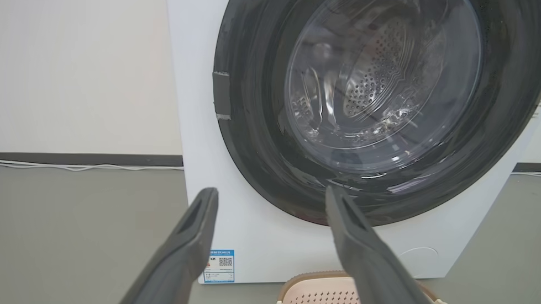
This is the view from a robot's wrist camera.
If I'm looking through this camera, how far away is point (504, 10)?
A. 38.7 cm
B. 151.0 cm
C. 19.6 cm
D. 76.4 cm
A
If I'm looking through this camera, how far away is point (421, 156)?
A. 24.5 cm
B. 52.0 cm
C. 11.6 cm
B
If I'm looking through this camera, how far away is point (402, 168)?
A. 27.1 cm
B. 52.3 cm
B
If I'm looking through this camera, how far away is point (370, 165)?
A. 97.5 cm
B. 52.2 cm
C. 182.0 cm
B
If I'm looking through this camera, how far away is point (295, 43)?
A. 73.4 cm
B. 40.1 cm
B
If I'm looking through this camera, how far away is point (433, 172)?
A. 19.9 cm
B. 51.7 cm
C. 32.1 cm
B
